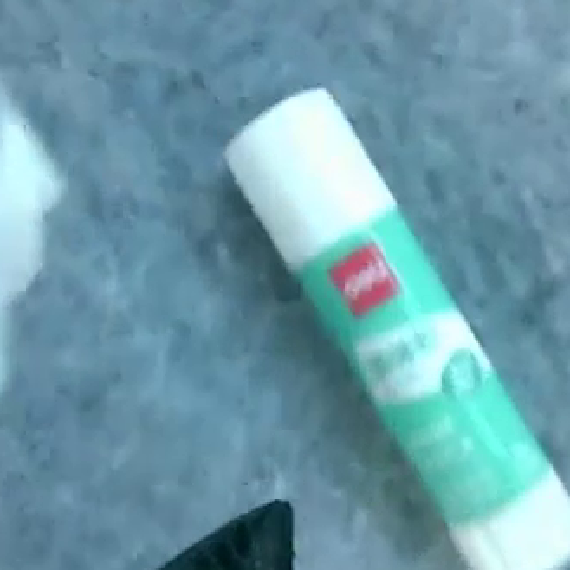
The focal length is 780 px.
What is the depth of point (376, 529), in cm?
14.2
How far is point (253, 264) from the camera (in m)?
0.14
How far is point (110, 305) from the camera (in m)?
0.14
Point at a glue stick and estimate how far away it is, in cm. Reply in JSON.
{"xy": [401, 338], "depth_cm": 12.7}
